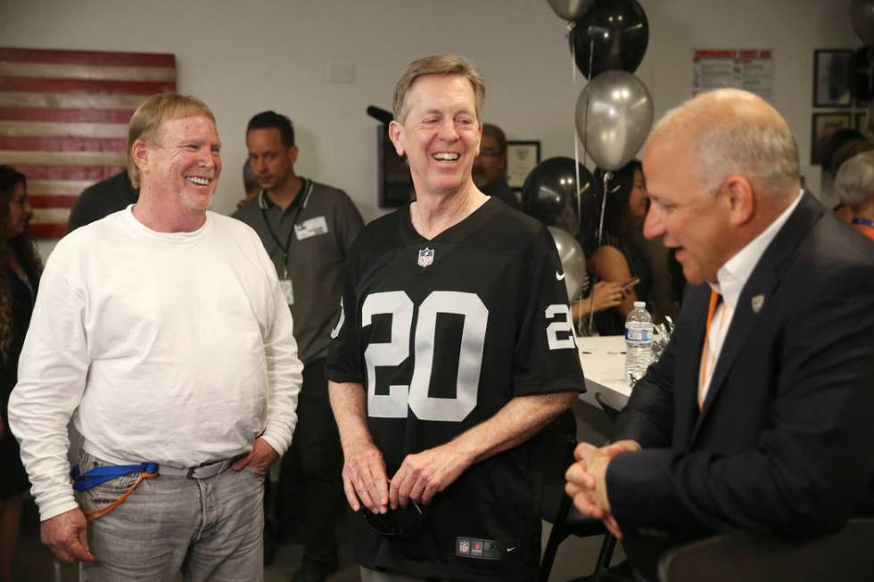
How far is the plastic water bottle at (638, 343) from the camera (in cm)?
270.3
